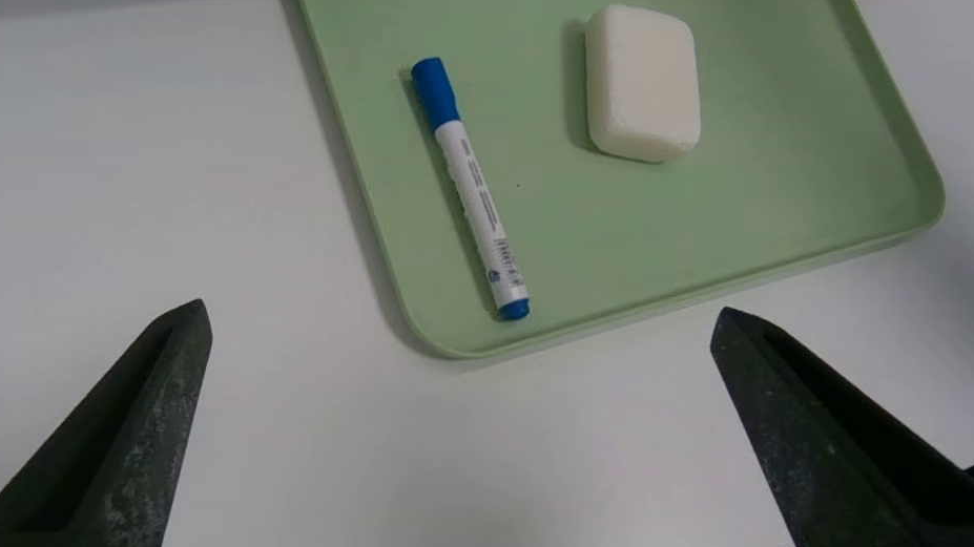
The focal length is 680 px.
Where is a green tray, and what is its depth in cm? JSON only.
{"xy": [807, 180], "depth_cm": 41.9}
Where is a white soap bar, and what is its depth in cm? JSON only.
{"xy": [643, 111], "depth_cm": 36.5}
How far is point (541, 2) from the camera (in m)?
0.403
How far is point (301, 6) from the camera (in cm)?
35.6
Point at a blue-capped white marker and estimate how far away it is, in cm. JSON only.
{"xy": [429, 71], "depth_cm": 35.1}
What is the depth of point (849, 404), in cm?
9.4
